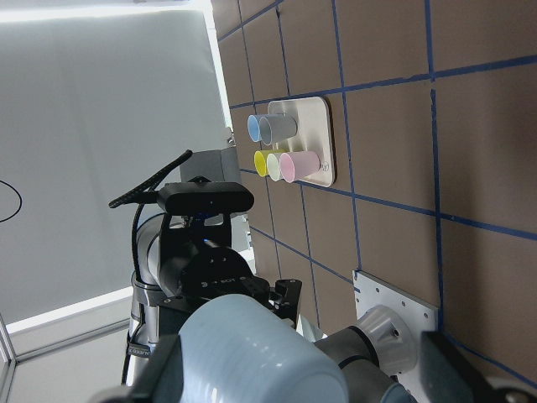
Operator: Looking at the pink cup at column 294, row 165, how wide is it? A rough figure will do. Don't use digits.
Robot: sixty-seven millimetres
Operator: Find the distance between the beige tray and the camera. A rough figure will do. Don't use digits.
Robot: nine hundred eighty millimetres
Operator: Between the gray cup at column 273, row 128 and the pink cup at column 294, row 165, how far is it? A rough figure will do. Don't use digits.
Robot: one hundred thirty-six millimetres
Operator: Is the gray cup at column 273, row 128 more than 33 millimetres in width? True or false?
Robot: true
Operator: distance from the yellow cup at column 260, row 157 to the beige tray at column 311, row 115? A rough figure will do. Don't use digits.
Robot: two hundred twenty-four millimetres
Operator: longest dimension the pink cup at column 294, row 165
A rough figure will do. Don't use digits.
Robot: one hundred three millimetres
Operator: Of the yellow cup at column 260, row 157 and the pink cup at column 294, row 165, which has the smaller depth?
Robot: the pink cup
